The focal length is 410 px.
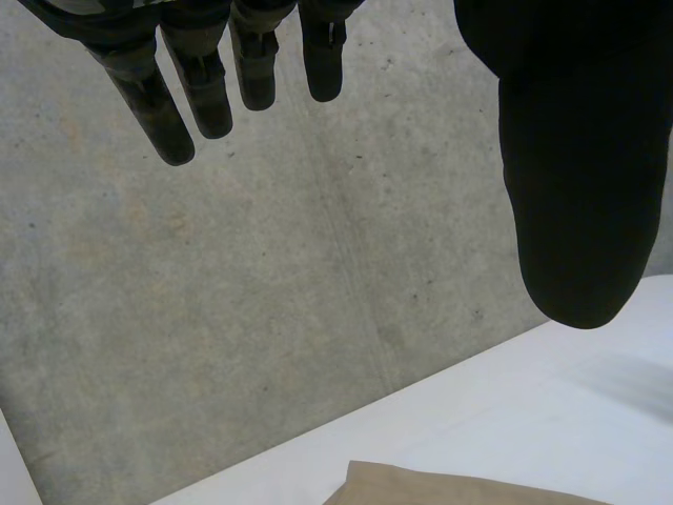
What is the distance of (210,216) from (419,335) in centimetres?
42.7

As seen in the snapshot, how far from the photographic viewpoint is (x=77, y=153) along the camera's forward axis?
615mm

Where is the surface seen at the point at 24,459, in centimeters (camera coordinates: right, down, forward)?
(-46.7, 30.4, 61.2)

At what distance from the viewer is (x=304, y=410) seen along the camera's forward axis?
71.7 centimetres

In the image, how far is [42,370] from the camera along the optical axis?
2.014 ft

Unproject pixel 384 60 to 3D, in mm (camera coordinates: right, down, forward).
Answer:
(84, -350, 736)

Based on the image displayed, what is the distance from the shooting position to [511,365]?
0.740 meters

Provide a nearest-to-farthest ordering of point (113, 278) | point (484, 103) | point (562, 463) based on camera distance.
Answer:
point (562, 463) → point (113, 278) → point (484, 103)

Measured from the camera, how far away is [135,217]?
0.639 meters

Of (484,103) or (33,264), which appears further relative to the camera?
(484,103)

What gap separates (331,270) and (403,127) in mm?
291

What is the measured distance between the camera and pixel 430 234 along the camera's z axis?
2.522 ft

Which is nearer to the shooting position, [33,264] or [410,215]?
[33,264]

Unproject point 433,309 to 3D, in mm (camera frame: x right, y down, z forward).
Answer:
(181, 101, 775)

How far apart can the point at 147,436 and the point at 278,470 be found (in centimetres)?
21.7

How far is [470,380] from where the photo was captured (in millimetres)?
731

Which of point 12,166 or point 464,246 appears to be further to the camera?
point 464,246

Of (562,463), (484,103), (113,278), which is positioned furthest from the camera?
(484,103)

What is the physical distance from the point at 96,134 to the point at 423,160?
21.35 inches

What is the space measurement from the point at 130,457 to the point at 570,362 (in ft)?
2.383

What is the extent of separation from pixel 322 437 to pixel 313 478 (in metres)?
0.091

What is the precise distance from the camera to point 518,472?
0.500m

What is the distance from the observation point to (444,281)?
0.779 metres
